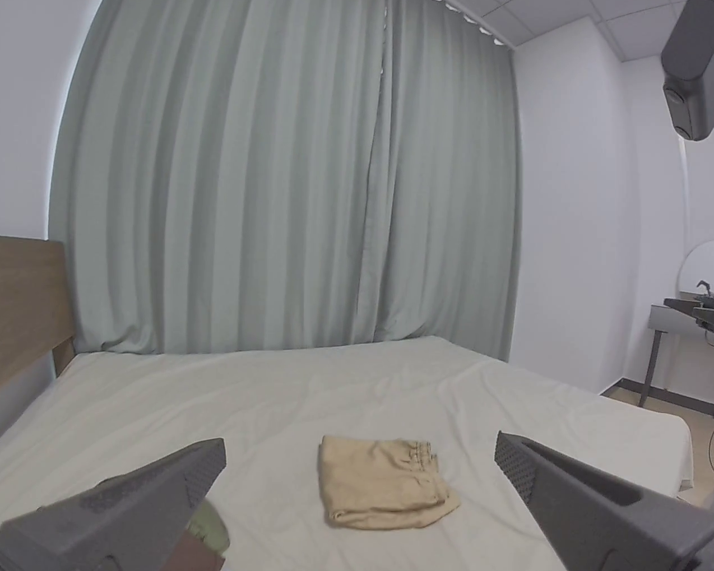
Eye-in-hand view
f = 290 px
what is distance of the spot at <459, 287> to the camera
Measure in feet. Tell me briefly. Answer: The depth at the spot at <459, 287> is 6.4 ft.
Which of the spot at <372, 209> and the spot at <606, 445> is at the greater distance from the camera? Answer in a sentence. Answer: Out of the spot at <372, 209> and the spot at <606, 445>, the one further from the camera is the spot at <372, 209>.
Depth estimate for the spot at <532, 269>, please. Measure in feet. Answer in a sentence. Answer: The spot at <532, 269> has a depth from the camera of 6.8 ft.
Tell me how far it is between the spot at <459, 287> and the spot at <216, 234>. Measure in feet. Answer in a sentence. Answer: distance from the spot at <459, 287> to the spot at <216, 234> is roughly 5.1 ft
I need to know which is nearer the camera, the spot at <216, 234> or the spot at <520, 116>. Answer in a sentence. Answer: Depth-wise, of the spot at <216, 234> and the spot at <520, 116>, the nearer is the spot at <216, 234>.
